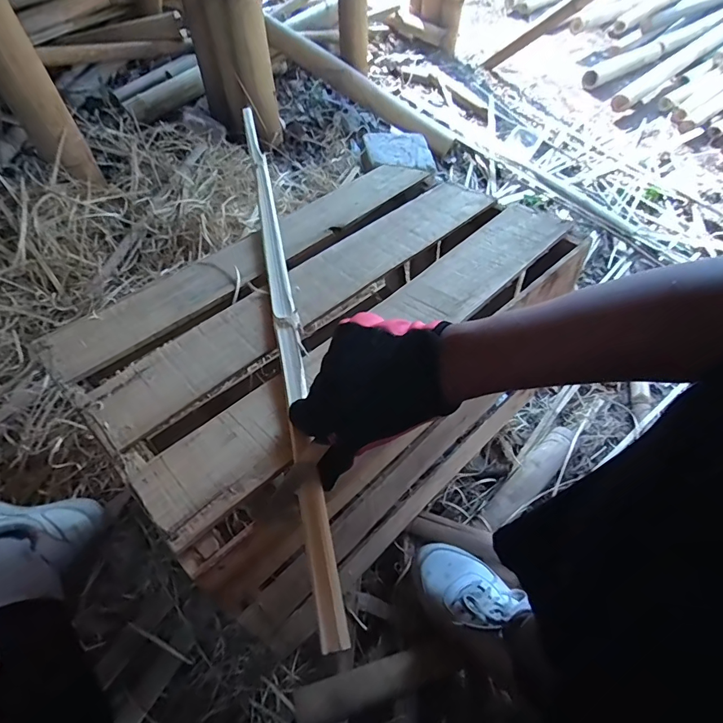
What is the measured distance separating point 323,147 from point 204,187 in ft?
1.404

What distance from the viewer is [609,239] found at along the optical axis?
3.899ft

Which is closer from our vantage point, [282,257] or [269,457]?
[269,457]

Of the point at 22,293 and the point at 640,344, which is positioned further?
the point at 22,293

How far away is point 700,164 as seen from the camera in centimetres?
139.8

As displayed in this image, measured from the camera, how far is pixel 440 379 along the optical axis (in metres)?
0.317

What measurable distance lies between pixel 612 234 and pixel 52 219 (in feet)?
4.382

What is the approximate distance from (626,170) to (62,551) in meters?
1.679

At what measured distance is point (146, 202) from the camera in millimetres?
1013

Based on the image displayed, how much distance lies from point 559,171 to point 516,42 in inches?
25.05

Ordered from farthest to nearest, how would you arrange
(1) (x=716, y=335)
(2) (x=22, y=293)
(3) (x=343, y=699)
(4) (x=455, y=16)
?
(4) (x=455, y=16) → (2) (x=22, y=293) → (3) (x=343, y=699) → (1) (x=716, y=335)

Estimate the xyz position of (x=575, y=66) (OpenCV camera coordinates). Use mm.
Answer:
(935, -1288, 1918)

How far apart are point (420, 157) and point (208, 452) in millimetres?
1137

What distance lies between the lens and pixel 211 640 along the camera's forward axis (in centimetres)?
62.9

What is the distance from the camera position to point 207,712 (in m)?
0.601

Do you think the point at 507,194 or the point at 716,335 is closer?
the point at 716,335

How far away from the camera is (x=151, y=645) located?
0.622 metres

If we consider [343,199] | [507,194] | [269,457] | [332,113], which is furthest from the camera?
[332,113]

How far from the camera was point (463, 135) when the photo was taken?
57.70 inches

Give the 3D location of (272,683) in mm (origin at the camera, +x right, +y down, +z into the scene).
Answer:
(-120, 435, 594)

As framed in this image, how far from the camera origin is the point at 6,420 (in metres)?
0.751

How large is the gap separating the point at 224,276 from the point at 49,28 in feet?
4.654

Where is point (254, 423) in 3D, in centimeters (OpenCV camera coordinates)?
(-9.8, 5.7, 40.5)
